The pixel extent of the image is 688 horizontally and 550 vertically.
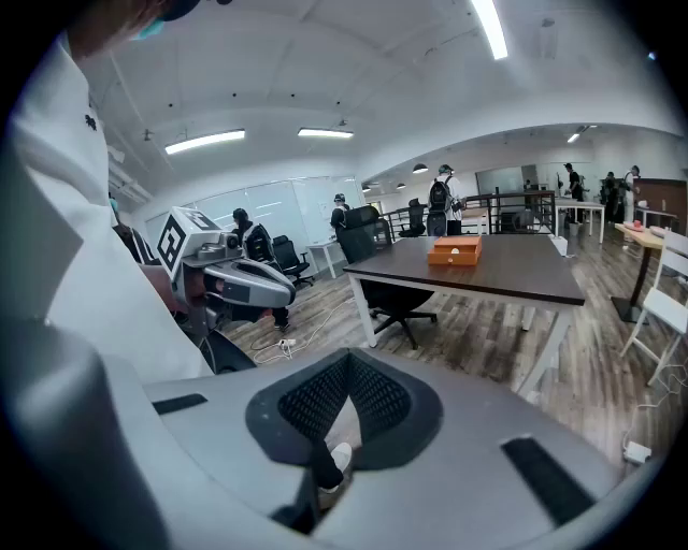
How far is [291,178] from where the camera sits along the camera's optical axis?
361.5cm

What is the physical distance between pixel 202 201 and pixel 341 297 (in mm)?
3414

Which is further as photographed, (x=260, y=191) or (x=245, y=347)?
(x=260, y=191)

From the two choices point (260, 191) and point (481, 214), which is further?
point (260, 191)

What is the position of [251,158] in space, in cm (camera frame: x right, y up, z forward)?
(-219.0, 257.4, 296.0)

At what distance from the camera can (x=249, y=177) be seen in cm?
304.3

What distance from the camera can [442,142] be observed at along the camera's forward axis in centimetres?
267.7

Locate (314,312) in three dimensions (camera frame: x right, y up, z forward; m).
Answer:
(-0.466, -0.595, 2.272)

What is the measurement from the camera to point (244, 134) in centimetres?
193.0

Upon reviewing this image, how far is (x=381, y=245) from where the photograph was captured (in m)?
1.505

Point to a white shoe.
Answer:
(341,456)

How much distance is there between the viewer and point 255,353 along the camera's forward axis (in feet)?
5.240

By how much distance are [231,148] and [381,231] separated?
385.0 cm

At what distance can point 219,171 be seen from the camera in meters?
2.625

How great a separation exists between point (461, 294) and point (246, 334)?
8.319ft

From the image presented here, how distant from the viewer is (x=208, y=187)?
8.351 feet

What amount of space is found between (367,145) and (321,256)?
3.508m

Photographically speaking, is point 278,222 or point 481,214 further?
point 278,222
